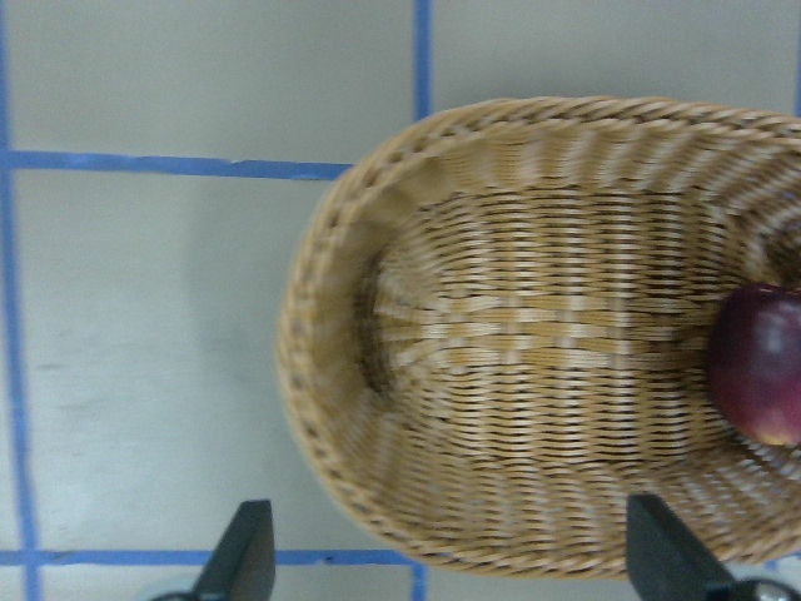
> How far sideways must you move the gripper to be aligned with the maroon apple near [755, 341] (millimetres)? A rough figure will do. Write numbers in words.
One hundred seventy-three millimetres right.
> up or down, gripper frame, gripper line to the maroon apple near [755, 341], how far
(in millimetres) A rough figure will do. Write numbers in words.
Twenty-two millimetres up.
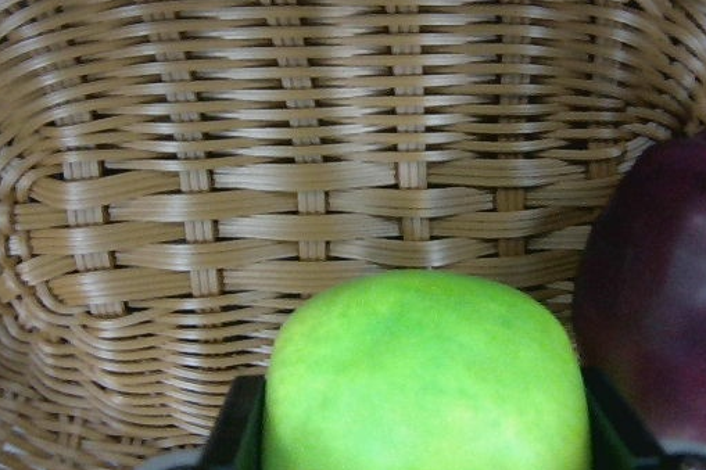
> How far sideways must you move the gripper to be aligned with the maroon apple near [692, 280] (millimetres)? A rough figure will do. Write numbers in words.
Sixty-four millimetres right.
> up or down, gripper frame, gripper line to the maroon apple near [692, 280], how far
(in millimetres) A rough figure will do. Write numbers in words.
Thirty-two millimetres up.
